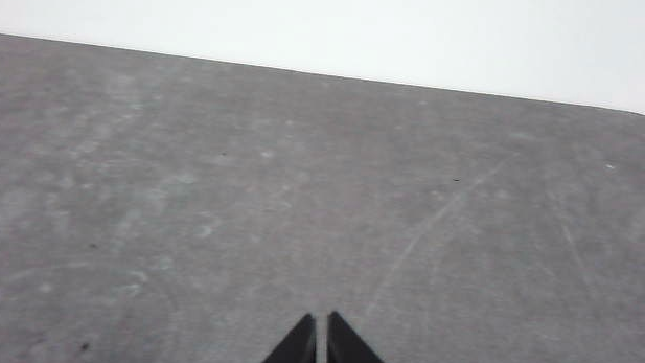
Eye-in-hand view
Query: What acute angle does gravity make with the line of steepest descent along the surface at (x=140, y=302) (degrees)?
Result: 90 degrees
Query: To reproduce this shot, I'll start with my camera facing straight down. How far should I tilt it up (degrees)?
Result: 61 degrees
